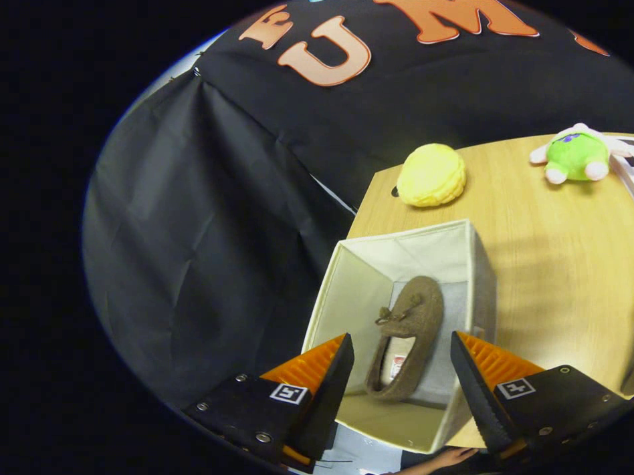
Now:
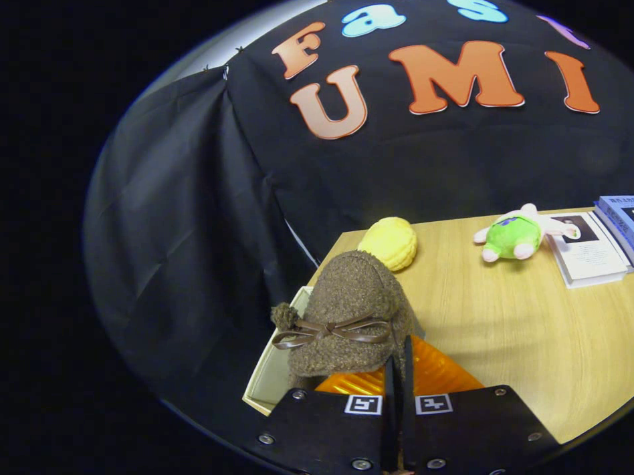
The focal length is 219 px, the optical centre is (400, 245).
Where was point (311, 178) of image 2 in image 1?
[327, 126]
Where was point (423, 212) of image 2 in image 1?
[463, 135]
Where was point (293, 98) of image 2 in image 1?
[281, 60]
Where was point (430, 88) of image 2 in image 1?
[433, 20]
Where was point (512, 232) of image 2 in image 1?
[579, 149]
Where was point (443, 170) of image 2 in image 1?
[474, 90]
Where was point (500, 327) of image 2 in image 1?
[581, 262]
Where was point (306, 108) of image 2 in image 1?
[299, 64]
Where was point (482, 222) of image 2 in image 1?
[533, 142]
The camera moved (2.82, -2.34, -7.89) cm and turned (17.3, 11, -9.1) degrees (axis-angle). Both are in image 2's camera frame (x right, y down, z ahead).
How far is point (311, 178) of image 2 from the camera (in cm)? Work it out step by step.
Same point in image 1: (327, 126)
Lens distortion: too large to triangulate
Depth by eye ≈ 84.7 cm
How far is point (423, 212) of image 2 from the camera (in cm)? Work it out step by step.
Same point in image 1: (463, 135)
Lens distortion: too large to triangulate
Depth by eye ≈ 81.7 cm
